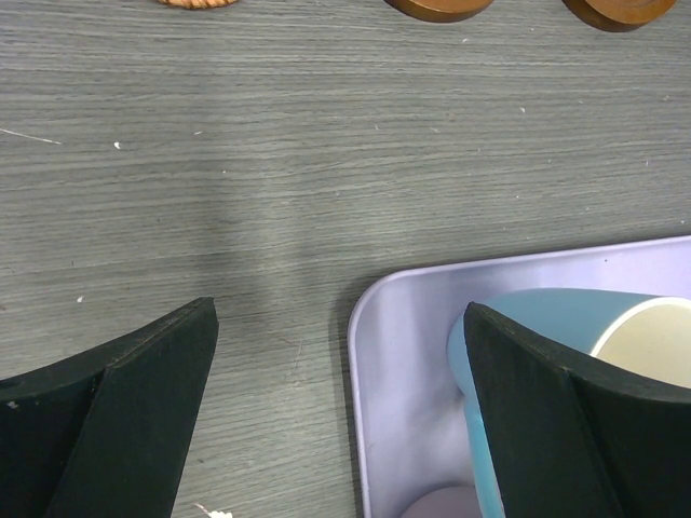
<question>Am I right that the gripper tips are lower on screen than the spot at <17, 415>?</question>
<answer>no</answer>
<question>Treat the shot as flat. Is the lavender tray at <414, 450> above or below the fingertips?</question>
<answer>below</answer>
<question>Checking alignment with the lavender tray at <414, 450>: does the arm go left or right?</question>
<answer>right</answer>
